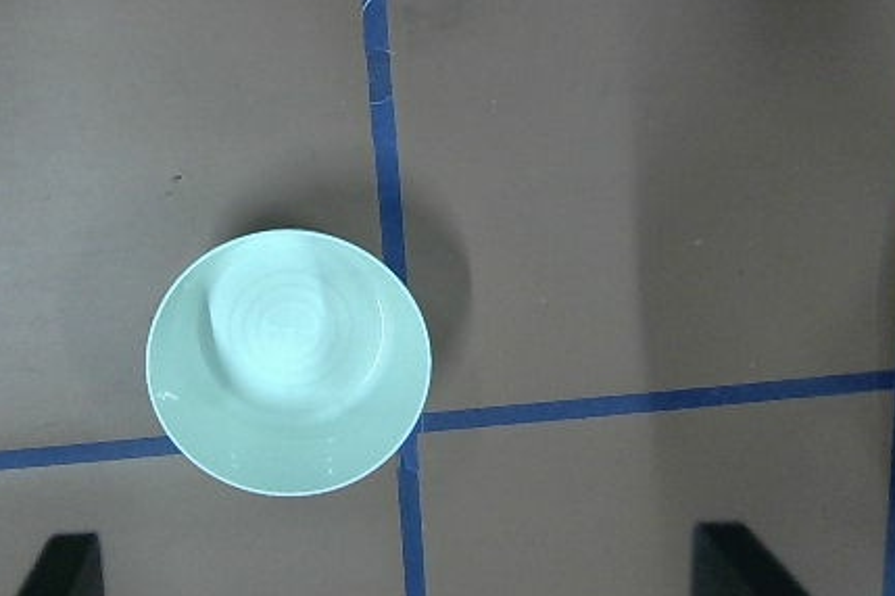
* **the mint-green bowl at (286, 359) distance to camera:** 45.0 cm
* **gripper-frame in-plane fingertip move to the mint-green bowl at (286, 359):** 2.8 cm to the left and 4.8 cm down
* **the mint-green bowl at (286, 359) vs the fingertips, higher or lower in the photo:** higher
